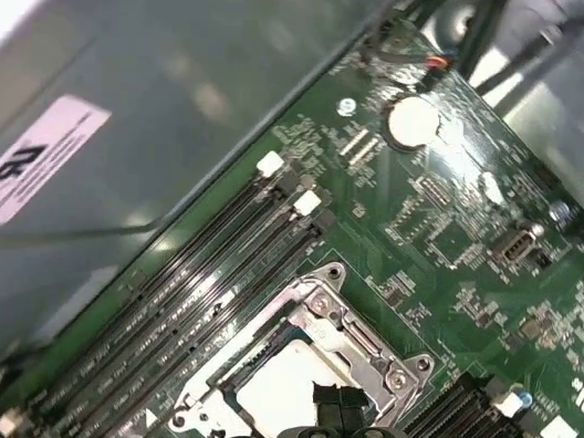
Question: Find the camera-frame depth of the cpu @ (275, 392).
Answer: about 182 millimeters

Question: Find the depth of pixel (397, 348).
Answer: about 188 millimeters

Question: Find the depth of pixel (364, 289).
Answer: about 188 millimeters

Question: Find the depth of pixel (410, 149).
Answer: about 184 millimeters

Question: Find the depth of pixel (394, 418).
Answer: about 186 millimeters

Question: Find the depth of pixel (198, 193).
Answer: about 187 millimeters

